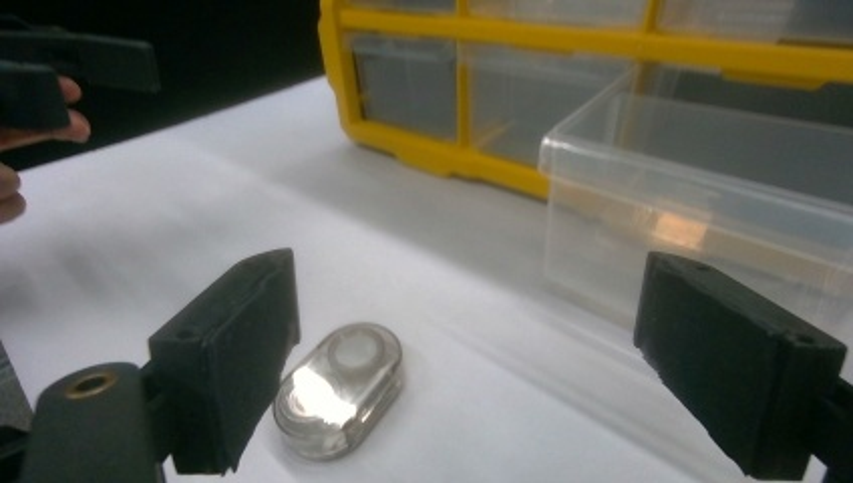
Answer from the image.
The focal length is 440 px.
Which side of the pulled-out drawer @ (707,192) is the case @ (338,389) on in the image, left or right?
a: right
b: left
b

in the picture, is the case @ (338,389) down or up relative to the pulled-out drawer @ (707,192)?
a: up
b: down
b

if the fingers only open to 30 millimeters, is the case @ (338,389) narrow enough for them?
a: No
b: Yes
a

